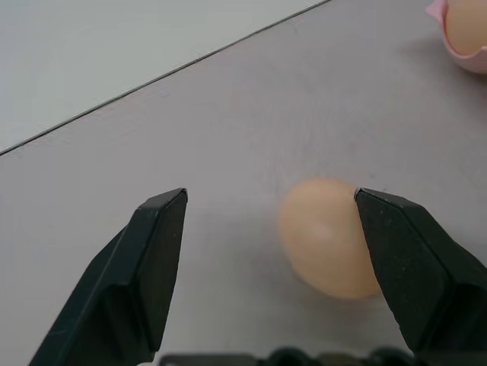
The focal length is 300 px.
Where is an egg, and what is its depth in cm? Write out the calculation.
Position in the image: (318, 220)
Opposite edges: (311, 180), (337, 296)
Apparent size = √((337 − 311)² + (296 − 180)²) = 119 px
True size ≈ 4.4 cm
Depth = focal length × true size / apparent size = 300 × 4.4 / 119 = 11.1 cm
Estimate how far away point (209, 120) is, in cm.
18.1
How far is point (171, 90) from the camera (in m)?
0.201
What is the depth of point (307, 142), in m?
0.157
